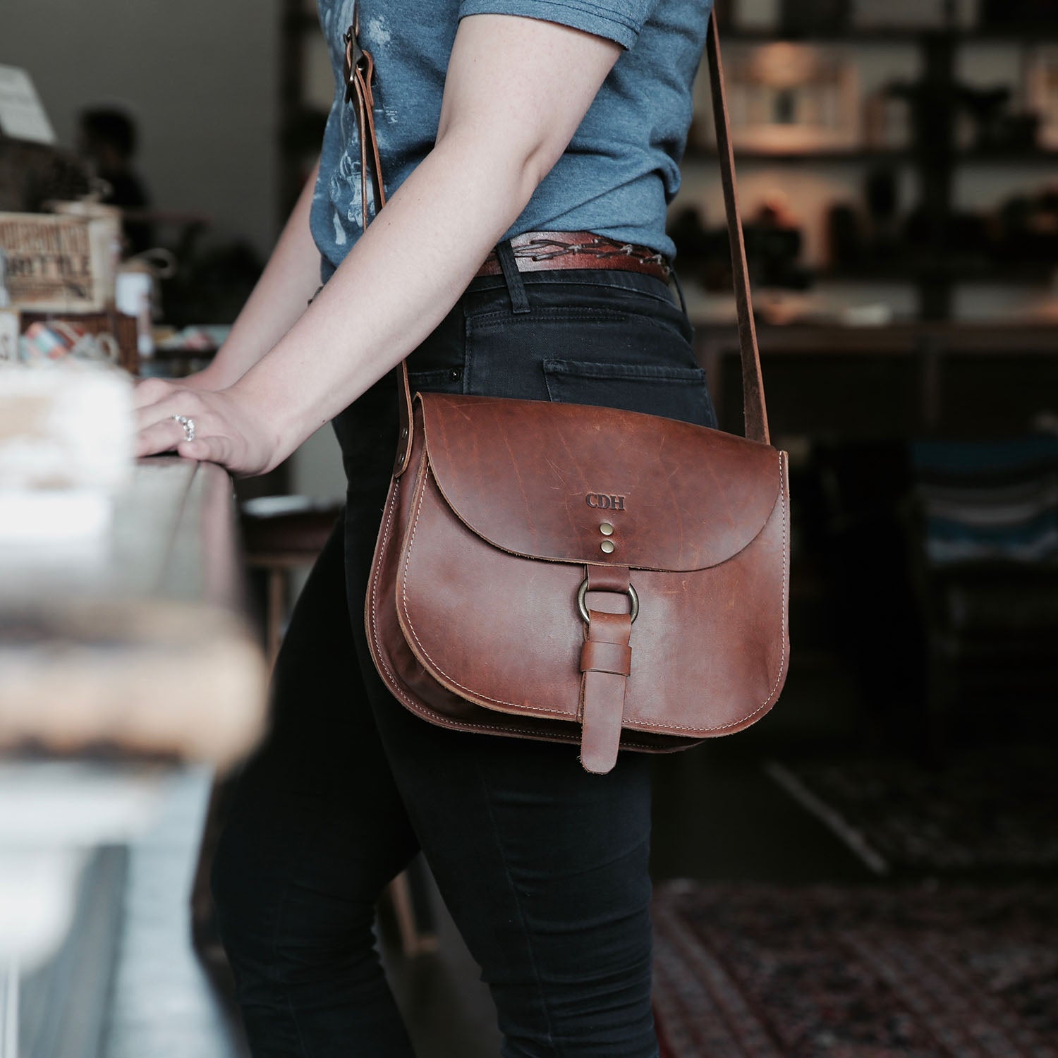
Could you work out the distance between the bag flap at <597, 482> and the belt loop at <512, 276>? Approx. 16 cm.
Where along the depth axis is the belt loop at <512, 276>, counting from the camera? Approx. 137 cm.
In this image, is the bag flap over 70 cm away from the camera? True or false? True.
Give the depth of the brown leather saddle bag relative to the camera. Approx. 133 cm.
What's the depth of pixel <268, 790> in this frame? Approx. 157 cm.
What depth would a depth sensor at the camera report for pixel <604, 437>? Approx. 137 cm.
